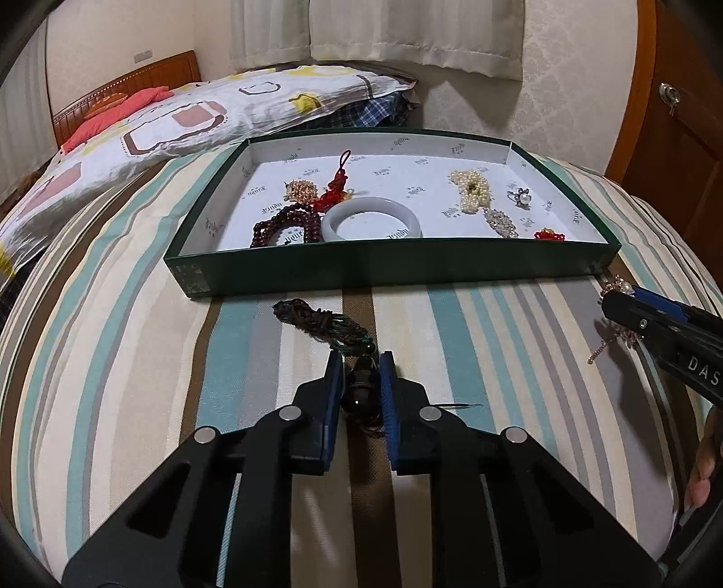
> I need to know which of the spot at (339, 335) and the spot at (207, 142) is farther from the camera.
The spot at (207, 142).
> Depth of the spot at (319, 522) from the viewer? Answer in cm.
8.0 centimeters.
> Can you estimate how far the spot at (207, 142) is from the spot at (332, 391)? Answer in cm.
58.3 centimeters.
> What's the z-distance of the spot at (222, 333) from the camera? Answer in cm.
13.7 centimeters.
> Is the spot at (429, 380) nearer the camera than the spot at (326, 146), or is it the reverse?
The spot at (429, 380).
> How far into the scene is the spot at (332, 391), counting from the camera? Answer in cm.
9.1 centimeters.
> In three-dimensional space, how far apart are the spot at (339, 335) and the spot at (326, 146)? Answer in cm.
23.7 centimeters.
